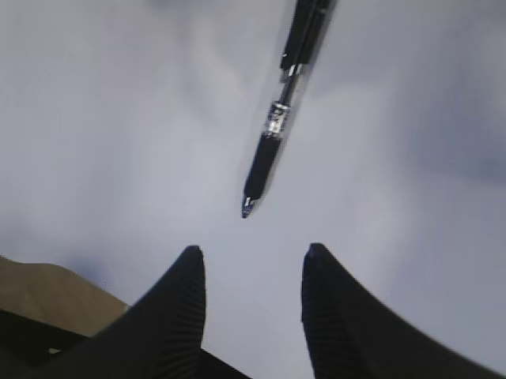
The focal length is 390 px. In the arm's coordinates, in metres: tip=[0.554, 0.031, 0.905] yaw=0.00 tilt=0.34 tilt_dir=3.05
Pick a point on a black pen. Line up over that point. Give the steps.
Black pen: at (310, 16)
Where the gripper would land: (311, 148)
Error right in the picture ≈ -0.005 m
Error up in the picture ≈ 0.068 m
Picture right, in the arm's axes = (cos(yaw), sin(yaw)) = (cos(0.00), sin(0.00)) = (1.000, 0.000)
Picture up, in the arm's axes = (-sin(yaw), cos(yaw)) = (0.000, 1.000)
Move = error right · picture right + error up · picture up = -0.005 · (1.000, 0.000) + 0.068 · (0.000, 1.000) = (-0.005, 0.068) m
New position = tip + move = (0.554, 0.031) + (-0.005, 0.068) = (0.549, 0.099) m
Distance to move = √((-0.005)² + 0.068²) = 0.068 m
Lined up before moving (within 0.02 m)? 0.068 ≥ 0.02, so no
